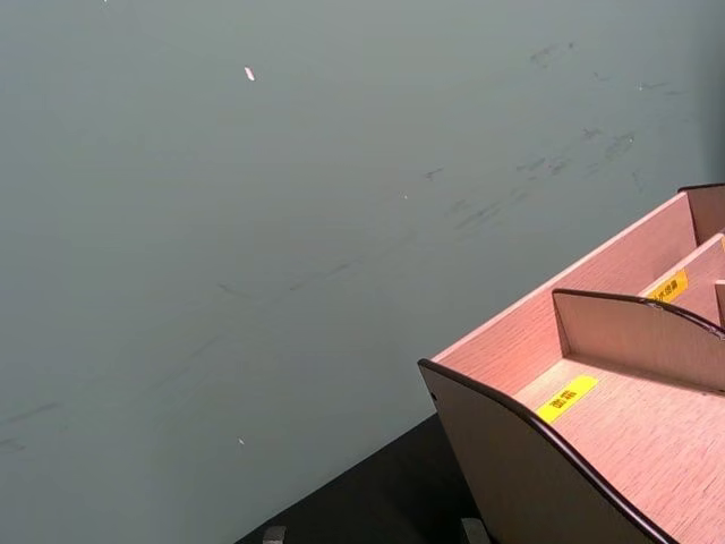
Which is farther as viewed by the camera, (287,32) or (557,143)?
(557,143)

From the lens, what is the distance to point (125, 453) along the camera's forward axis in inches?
14.57

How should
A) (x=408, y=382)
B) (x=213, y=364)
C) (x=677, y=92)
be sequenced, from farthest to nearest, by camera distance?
(x=677, y=92) > (x=408, y=382) > (x=213, y=364)

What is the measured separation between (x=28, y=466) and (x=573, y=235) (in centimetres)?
53.7

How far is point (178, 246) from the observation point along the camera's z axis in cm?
35.4

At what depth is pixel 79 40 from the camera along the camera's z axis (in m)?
0.311

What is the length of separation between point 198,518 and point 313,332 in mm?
197

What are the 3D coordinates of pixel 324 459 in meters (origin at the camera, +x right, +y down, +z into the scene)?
(-0.038, 0.186, 0.426)

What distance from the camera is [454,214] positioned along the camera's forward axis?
42.4cm

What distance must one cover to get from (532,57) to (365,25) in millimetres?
168

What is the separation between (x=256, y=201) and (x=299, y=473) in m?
0.257

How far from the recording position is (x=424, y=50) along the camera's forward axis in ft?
1.271

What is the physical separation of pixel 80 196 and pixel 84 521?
269mm

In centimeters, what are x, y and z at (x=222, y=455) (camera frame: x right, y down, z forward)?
(-12.6, 16.9, 39.6)

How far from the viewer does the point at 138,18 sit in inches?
12.57

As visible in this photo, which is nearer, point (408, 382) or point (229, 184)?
point (229, 184)

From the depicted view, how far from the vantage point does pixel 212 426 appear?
0.388 m

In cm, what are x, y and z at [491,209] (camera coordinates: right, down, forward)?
(12.4, -5.5, 43.6)

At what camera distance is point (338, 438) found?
0.427 metres

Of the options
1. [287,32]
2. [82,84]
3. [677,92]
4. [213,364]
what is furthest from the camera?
[677,92]

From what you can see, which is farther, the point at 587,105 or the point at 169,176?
the point at 587,105

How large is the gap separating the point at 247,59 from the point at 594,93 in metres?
0.341

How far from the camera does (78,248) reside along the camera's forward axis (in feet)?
1.094
